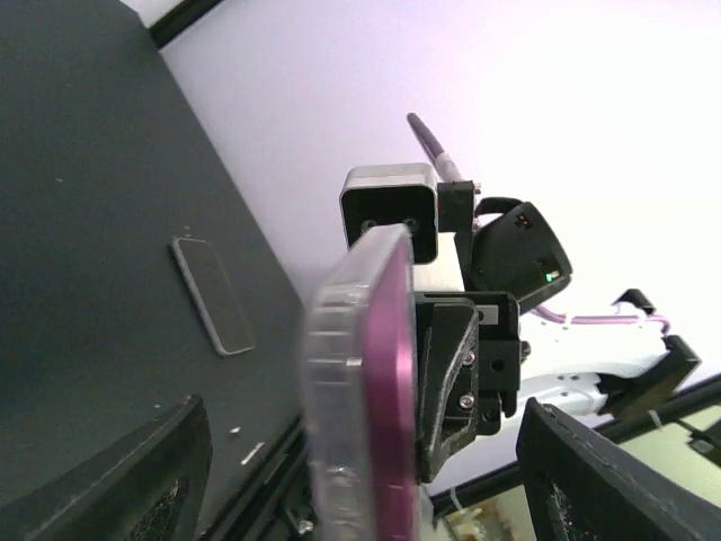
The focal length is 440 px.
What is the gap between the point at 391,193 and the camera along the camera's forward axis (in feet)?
0.622

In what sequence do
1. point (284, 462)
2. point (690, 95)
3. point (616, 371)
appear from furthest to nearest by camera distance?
point (690, 95) > point (284, 462) > point (616, 371)

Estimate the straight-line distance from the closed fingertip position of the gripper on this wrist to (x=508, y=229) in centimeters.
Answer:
21.1

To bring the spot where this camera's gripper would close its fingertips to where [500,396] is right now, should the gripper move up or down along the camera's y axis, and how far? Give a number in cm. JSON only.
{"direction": "down", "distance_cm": 2.8}

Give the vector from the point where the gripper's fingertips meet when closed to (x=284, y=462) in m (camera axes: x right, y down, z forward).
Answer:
(-0.086, 0.175, 0.391)

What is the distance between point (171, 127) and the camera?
2.133ft

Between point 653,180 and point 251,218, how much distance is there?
2.161 ft

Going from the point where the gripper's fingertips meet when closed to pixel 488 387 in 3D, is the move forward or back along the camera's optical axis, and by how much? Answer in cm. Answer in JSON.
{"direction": "forward", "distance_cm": 12.3}

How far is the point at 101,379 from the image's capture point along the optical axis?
1.089 ft

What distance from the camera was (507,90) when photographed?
0.728m

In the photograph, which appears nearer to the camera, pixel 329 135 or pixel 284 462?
pixel 284 462

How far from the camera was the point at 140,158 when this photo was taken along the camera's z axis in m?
0.532

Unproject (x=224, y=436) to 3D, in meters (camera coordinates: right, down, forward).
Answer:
(-0.131, 0.155, 0.421)

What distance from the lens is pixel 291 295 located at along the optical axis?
28.92 inches

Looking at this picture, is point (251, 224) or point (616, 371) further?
point (251, 224)

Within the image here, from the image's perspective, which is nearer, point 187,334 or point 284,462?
point 187,334

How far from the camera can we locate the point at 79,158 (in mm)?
434

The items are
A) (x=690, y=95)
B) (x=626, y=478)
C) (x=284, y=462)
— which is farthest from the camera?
(x=690, y=95)

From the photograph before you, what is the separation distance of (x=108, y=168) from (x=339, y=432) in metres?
0.491

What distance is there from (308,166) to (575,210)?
1.528 ft

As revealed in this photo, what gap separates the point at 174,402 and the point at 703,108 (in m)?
0.842

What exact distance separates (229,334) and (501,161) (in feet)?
1.711

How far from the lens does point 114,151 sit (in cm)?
49.2

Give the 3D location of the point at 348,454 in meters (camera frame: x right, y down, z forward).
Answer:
(-0.002, 0.032, 0.078)

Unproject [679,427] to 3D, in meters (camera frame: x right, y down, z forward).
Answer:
(0.543, 0.262, 0.746)

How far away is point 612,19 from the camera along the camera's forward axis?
0.689 metres

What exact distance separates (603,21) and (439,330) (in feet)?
2.445
